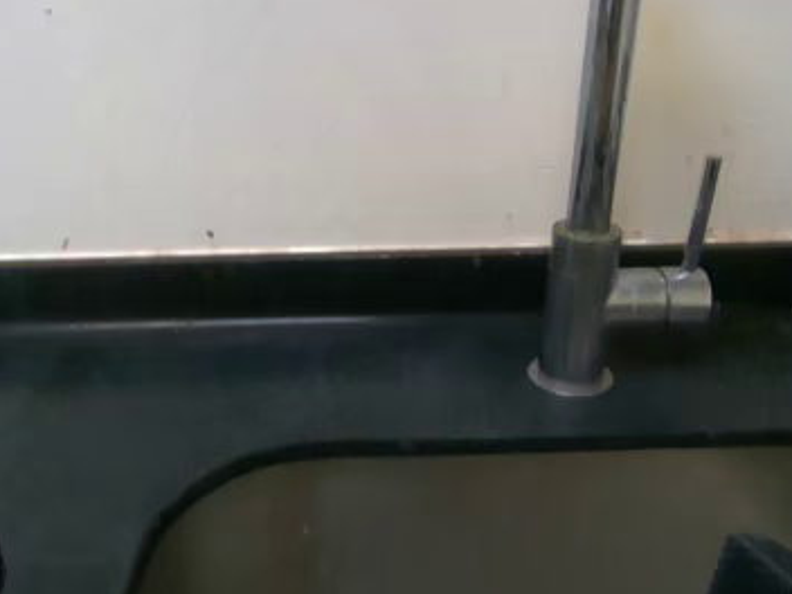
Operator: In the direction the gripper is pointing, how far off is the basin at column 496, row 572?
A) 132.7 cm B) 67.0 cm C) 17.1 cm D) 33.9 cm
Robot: C
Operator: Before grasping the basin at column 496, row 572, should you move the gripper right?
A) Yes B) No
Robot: A
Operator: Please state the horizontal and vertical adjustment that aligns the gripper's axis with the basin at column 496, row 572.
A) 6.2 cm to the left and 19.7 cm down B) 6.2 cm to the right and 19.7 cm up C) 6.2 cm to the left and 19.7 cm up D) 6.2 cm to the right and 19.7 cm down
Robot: D
